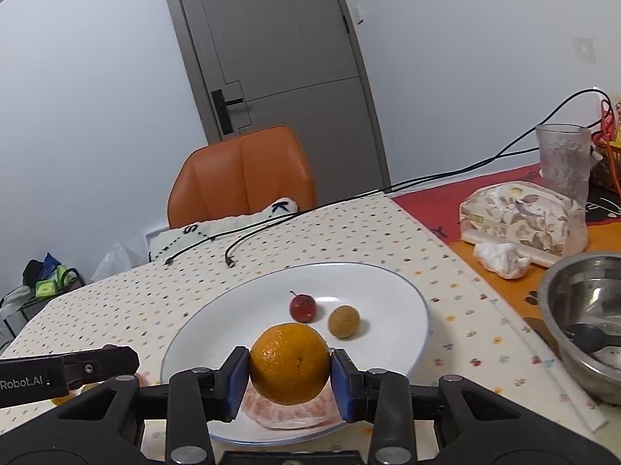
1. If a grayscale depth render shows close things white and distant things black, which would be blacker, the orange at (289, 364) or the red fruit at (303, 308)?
The red fruit
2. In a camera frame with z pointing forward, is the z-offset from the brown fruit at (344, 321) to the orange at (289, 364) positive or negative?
Negative
